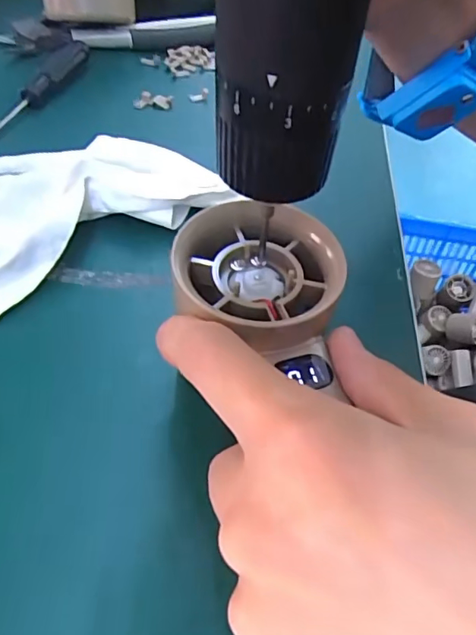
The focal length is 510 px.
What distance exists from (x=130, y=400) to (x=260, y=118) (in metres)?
0.12

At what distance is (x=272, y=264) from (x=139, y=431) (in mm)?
80

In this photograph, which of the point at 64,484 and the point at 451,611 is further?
the point at 64,484

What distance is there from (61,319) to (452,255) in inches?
34.70

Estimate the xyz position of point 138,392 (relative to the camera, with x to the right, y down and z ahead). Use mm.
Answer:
(-39, 30, 203)

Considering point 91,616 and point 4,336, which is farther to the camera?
point 4,336

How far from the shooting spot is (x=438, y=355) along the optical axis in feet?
2.94

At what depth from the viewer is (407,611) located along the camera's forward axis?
0.09m

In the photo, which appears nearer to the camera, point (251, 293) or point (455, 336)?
point (251, 293)

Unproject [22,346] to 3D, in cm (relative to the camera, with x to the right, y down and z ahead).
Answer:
(-8.5, 1.2, 20.7)

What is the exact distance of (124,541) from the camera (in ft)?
0.57

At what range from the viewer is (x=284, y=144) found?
0.14 meters

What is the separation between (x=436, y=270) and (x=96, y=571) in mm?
885

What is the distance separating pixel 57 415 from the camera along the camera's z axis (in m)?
0.19

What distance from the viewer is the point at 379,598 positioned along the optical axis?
0.292ft

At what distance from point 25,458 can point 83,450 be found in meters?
0.02

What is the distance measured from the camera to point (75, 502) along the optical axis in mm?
176

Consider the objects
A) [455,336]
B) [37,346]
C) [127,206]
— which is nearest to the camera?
[37,346]

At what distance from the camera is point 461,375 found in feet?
2.87

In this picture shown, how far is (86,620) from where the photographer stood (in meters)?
0.16

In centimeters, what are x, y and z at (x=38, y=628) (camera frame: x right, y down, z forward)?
(-6.1, 9.6, 15.3)

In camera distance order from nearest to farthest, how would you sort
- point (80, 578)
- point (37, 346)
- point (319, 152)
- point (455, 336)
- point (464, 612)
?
point (464, 612), point (319, 152), point (80, 578), point (37, 346), point (455, 336)

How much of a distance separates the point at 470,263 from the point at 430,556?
96.6cm
